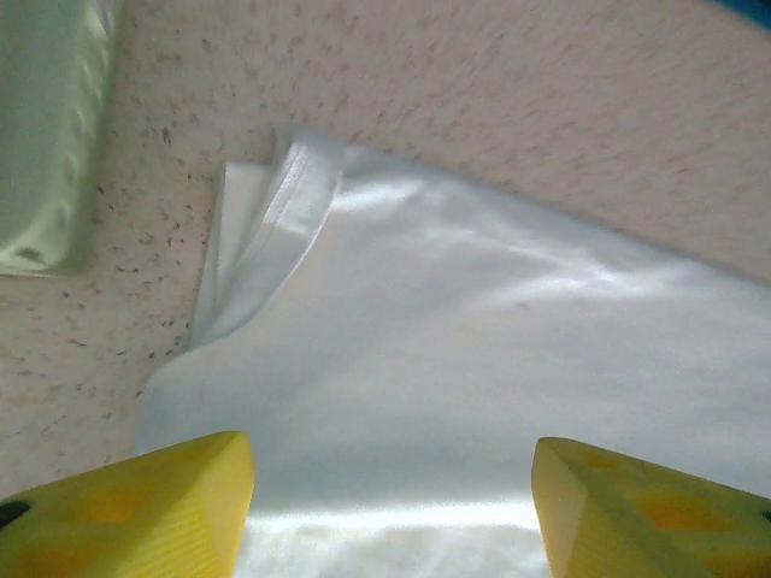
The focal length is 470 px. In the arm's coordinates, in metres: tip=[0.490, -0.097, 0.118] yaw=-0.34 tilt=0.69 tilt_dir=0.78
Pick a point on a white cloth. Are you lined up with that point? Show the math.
White cloth: pixel (405, 322)
Spot straight below the gripper: (306, 406)
Offset right in the image ~ 0.043 m
Offset up in the image ~ 0.035 m
Image right, in the arm's axes = (cos(yaw), sin(yaw)) = (cos(-0.34), sin(-0.34)) = (0.943, -0.333)
Image up, in the arm's axes = (-sin(yaw), cos(yaw)) = (0.333, 0.943)
Move = offset right * image right + offset up * image up = 0.043 * (0.943, -0.333) + 0.035 * (0.333, 0.943) = (0.052, 0.019) m
New position = tip + move = (0.490, -0.097) + (0.052, 0.019) = (0.542, -0.078) m
Length of the move = sqrt(0.052**2 + 0.019**2) = 0.055 m
Lined up (within 0.02 m)? 0.055 >= 0.02, so no
